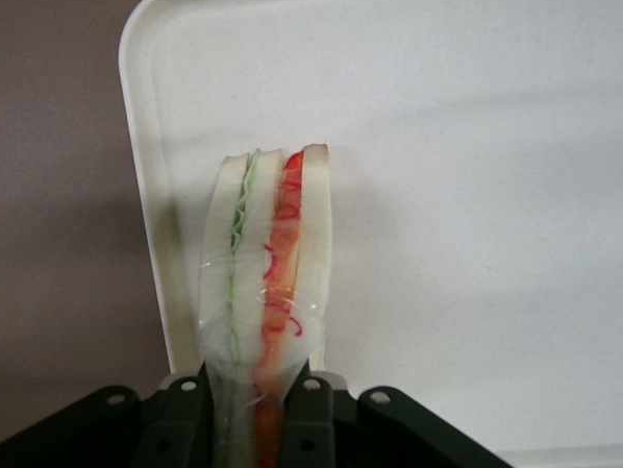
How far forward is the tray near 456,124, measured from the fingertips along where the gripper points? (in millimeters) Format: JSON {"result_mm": 43}
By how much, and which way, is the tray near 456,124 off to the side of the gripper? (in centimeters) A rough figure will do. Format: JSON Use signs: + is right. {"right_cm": 9}
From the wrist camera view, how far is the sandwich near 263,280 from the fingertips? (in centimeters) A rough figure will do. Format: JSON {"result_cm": 4}
